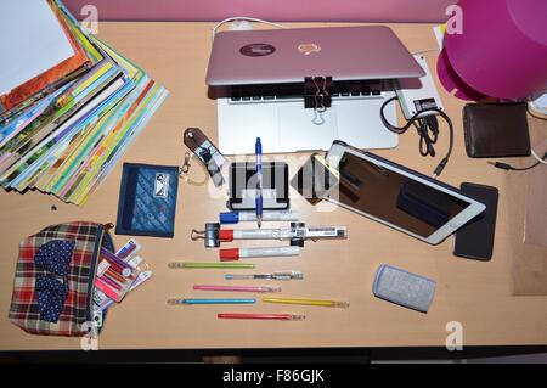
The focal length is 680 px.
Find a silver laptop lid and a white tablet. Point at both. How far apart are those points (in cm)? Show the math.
Silver laptop lid: at (308, 55), depth ≈ 103.4 cm
White tablet: at (398, 195), depth ≈ 105.5 cm
Difference across the image ≈ 25.5 cm
Depth difference = 105.5 − 103.4 = 2.1 cm
Straight-line distance = √(difference across the image² + depth difference²) = √(25.5² + 2.1²) = 25.6 cm
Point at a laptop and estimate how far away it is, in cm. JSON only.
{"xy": [281, 77], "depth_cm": 100.7}
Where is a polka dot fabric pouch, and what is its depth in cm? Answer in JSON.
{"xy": [57, 279], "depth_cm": 108.0}
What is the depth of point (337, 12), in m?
1.16
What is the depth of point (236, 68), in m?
1.02
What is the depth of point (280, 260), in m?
1.13
